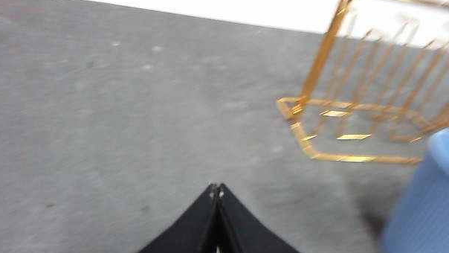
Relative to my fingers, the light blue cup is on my right.
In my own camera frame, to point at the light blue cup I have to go down.
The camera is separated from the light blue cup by 27 centimeters.
